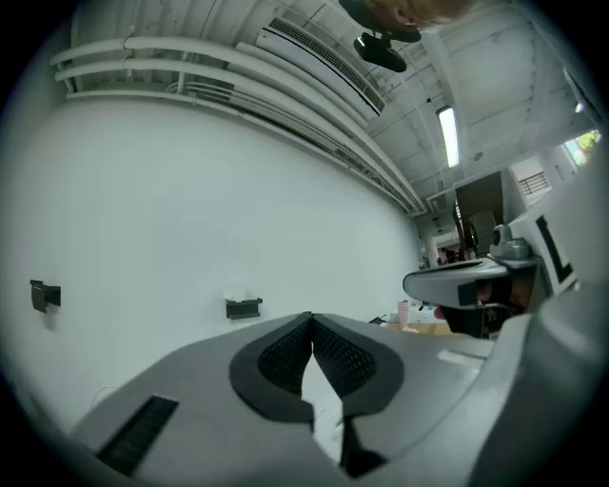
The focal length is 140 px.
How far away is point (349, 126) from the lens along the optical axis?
43.80 inches

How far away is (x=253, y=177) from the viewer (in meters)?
0.93

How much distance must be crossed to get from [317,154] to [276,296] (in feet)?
4.94

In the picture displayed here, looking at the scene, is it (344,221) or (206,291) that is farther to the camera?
(344,221)

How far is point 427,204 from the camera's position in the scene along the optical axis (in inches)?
112.73

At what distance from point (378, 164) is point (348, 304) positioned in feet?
5.88

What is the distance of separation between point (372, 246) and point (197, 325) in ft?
5.62

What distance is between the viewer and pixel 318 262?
1066 millimetres

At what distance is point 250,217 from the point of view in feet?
2.79

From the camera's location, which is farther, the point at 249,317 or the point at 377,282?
the point at 377,282

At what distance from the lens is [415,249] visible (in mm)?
2717

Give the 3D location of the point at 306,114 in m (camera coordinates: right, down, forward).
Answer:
(0.005, -1.105, 0.987)

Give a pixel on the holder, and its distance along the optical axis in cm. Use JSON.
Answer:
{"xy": [245, 307], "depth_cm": 67.7}

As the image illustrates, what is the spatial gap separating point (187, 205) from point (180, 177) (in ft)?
0.67

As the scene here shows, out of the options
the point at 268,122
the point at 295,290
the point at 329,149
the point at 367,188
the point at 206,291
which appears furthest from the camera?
the point at 367,188

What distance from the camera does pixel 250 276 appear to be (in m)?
0.76

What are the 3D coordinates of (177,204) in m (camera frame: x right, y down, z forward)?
(-0.702, -0.214, 0.614)

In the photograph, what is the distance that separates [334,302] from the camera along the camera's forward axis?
1054mm
